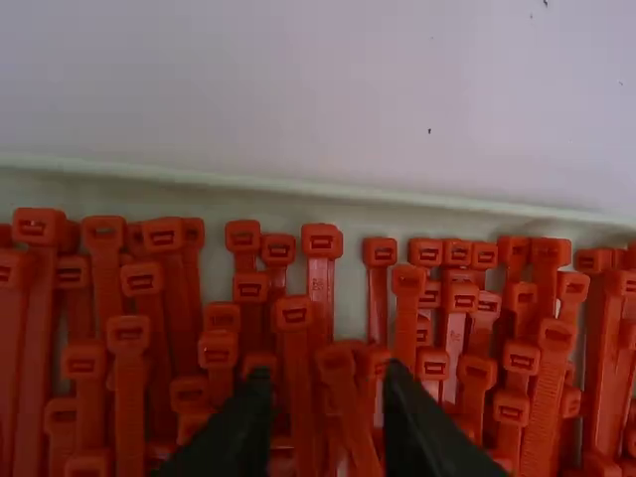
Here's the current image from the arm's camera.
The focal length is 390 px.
Question: Estimate the distance between the fingertips and the pale tray near [297, 194].
Answer: About 4.9 centimetres

